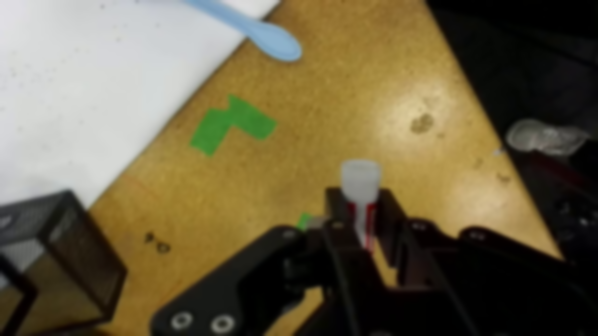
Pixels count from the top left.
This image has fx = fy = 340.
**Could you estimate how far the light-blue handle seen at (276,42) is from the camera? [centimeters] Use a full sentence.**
Looking through the camera, the light-blue handle seen at (276,42) is about 23.6 centimeters away.

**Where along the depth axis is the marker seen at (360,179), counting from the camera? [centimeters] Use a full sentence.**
Seen from the camera, the marker seen at (360,179) lies at a depth of 15.6 centimeters.

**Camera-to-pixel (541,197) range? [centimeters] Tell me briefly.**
Pixel (541,197) lies at roughly 120.0 centimeters from the camera.

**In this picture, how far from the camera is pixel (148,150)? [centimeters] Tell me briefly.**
The z-distance from the camera to pixel (148,150) is 28.1 centimeters.

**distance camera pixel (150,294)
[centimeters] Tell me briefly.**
Looking through the camera, pixel (150,294) is about 36.3 centimeters away.

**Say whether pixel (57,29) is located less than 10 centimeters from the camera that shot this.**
No.

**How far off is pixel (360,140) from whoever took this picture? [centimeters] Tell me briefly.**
The scene depth at pixel (360,140) is 29.8 centimeters.

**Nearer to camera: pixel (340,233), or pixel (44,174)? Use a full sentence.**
When pixel (340,233) and pixel (44,174) are compared by distance to the camera, the closer is pixel (340,233).

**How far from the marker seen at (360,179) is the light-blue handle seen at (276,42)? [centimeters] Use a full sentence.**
The light-blue handle seen at (276,42) and the marker seen at (360,179) sit about 13.0 centimeters from each other.

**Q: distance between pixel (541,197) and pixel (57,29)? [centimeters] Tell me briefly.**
Pixel (541,197) and pixel (57,29) are 141.2 centimeters apart.

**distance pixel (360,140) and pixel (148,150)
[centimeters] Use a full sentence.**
The real-world distance between pixel (360,140) and pixel (148,150) is approximately 17.7 centimeters.

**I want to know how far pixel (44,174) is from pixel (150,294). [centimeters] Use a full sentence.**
Pixel (150,294) lies at a distance from pixel (44,174) of about 16.1 centimeters.

